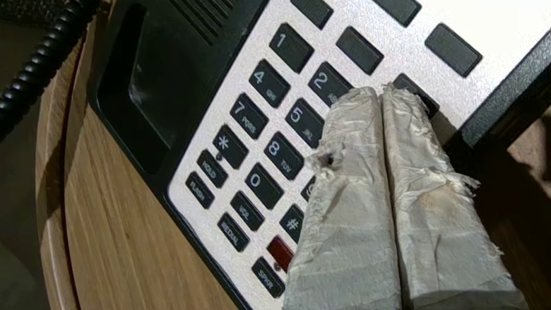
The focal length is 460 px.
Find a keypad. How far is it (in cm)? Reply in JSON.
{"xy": [267, 190], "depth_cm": 15.9}
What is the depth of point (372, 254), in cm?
7.5
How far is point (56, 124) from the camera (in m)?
0.275
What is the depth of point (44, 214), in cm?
28.1
